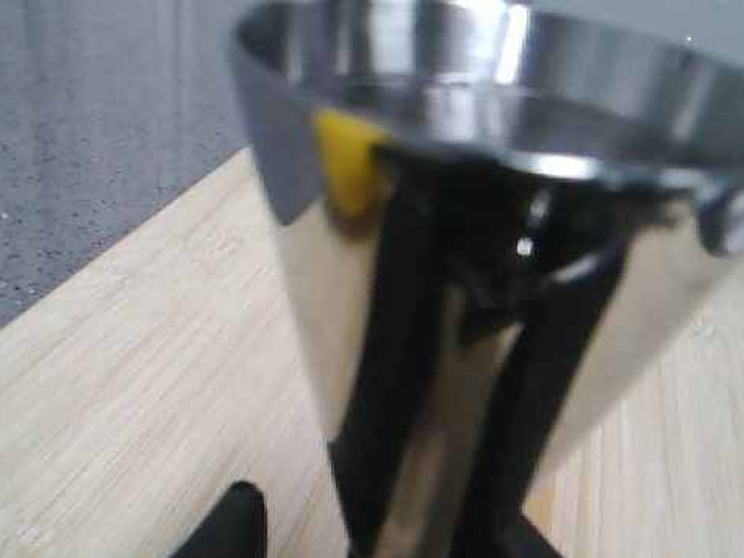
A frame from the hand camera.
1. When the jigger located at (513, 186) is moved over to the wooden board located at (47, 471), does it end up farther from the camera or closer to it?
farther
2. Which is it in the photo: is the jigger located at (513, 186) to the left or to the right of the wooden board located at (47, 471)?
right
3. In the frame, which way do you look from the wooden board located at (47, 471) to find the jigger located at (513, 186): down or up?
up
